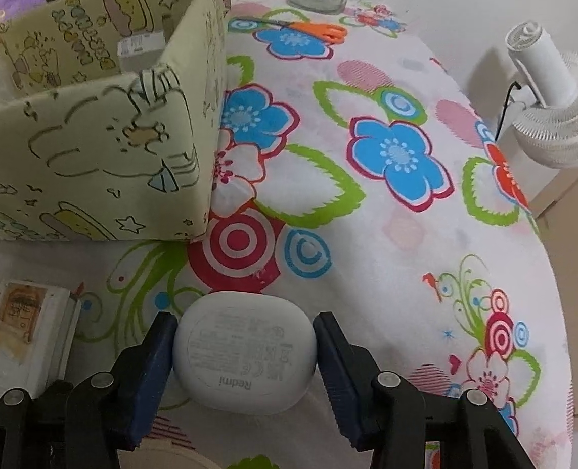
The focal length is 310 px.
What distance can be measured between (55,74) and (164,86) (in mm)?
202

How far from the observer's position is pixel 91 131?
0.08 metres

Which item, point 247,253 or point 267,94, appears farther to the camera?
point 267,94

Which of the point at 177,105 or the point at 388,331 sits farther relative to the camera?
the point at 388,331

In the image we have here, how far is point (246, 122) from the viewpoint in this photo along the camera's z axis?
0.20 m

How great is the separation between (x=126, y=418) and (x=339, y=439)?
99 millimetres

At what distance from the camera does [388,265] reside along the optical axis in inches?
6.41

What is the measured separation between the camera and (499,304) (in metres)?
0.16

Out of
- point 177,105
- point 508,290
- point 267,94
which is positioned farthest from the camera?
point 267,94

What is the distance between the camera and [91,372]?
117 millimetres

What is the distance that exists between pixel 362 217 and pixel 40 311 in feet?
0.56

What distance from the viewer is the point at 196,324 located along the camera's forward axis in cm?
10.2

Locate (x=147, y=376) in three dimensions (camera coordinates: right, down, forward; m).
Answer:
(-0.039, 0.041, 0.075)

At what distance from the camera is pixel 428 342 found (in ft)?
0.47

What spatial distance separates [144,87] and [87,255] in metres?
0.11

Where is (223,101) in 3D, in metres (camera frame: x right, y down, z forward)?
(-0.044, -0.093, 0.200)

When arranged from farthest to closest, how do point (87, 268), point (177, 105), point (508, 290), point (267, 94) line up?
point (267, 94)
point (508, 290)
point (87, 268)
point (177, 105)

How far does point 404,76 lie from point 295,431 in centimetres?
30.3

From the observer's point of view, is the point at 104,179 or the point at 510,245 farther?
the point at 510,245

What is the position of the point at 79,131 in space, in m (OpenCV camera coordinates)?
(-0.064, -0.033, 0.077)

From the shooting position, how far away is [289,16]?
1.023ft

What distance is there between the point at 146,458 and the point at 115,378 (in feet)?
0.21

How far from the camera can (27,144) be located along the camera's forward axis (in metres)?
0.07
